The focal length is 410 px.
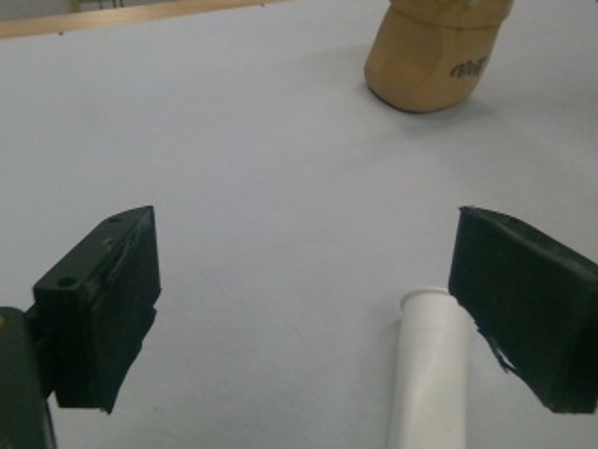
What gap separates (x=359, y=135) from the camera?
273mm

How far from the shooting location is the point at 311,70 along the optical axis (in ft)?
1.084

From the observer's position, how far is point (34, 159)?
0.222 m

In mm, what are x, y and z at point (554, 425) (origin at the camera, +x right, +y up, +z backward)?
(91, -72, -154)

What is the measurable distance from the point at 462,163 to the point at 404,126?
48mm

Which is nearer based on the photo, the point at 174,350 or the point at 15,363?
the point at 15,363

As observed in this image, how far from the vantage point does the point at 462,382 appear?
0.140 meters

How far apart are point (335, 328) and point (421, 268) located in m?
0.056

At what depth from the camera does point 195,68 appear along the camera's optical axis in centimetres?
31.6

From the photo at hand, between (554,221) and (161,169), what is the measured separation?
0.723 feet

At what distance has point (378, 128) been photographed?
281mm

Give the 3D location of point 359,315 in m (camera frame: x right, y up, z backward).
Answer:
(0.026, -0.039, -0.177)

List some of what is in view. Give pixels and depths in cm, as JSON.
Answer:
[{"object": "tube", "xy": [430, 373], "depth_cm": 13.7}]

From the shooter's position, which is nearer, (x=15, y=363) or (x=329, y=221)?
(x=15, y=363)

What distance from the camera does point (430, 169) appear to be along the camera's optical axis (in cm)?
25.6

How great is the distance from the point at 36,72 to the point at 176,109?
121 millimetres

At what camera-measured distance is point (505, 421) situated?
152 millimetres

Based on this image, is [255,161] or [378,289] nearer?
[378,289]
